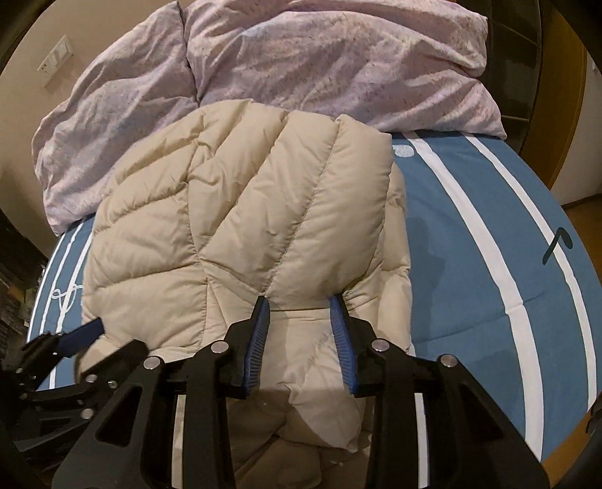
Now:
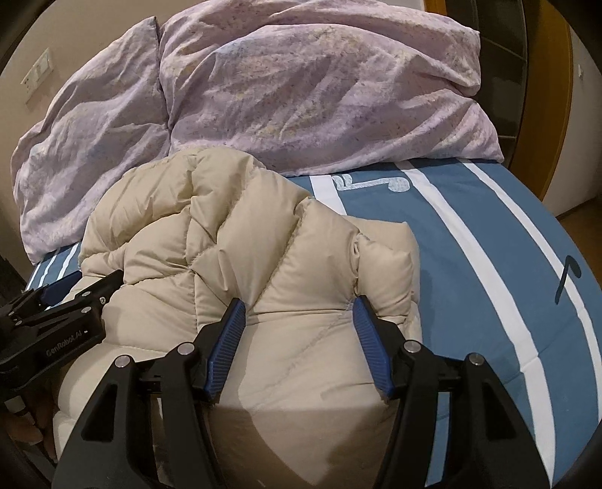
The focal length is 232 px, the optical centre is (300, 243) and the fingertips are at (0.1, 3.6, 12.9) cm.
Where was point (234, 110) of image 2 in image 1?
[260, 85]
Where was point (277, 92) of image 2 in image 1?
[298, 70]
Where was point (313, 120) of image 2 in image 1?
[329, 94]
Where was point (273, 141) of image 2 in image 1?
[295, 111]
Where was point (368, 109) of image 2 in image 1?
[377, 86]
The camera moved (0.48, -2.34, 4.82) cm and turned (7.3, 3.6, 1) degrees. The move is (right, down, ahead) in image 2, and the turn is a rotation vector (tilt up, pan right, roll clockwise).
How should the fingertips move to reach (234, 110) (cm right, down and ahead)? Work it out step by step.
Match in image 1: (260, 85)
Lens distortion: too large to triangulate
Depth ≈ 26.3 cm
Right of the camera ≈ -8.7 cm
Down from the camera ≈ -17.7 cm
Offset = (right, down, depth) - fingertips = (-8.7, -17.7, 26.3) - (0.1, 3.6, 12.9) = (-8.8, -21.3, 13.4) cm
Would the fingertips close on that exact spot? no
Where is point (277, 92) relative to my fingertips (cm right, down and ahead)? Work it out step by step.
Match in image 1: (298, 70)
Lens distortion: too large to triangulate
Depth ≈ 24.7 cm
Right of the camera ≈ -2.9 cm
Down from the camera ≈ -19.1 cm
Offset = (right, down, depth) - fingertips = (-2.9, -19.1, 24.7) - (0.1, 3.6, 12.9) = (-3.0, -22.7, 11.8) cm
Would the fingertips close on that exact spot? no
